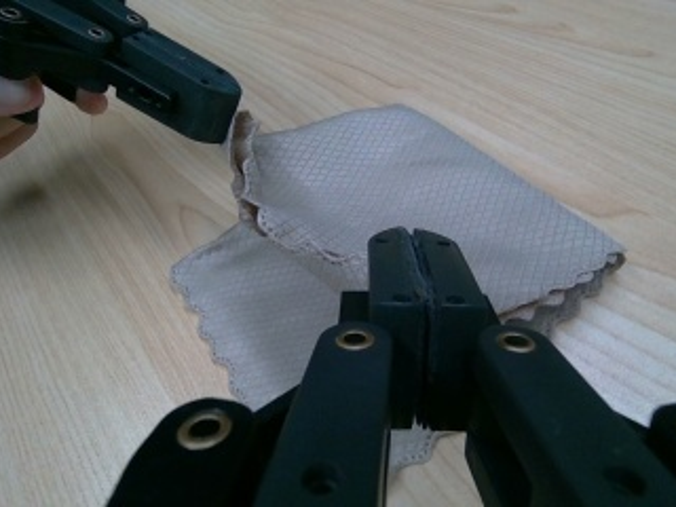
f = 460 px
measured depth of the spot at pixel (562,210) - 6.6 inches
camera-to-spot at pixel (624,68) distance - 8.6 inches
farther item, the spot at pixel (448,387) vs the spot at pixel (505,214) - the spot at pixel (505,214)
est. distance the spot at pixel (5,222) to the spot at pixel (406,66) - 9.1 inches
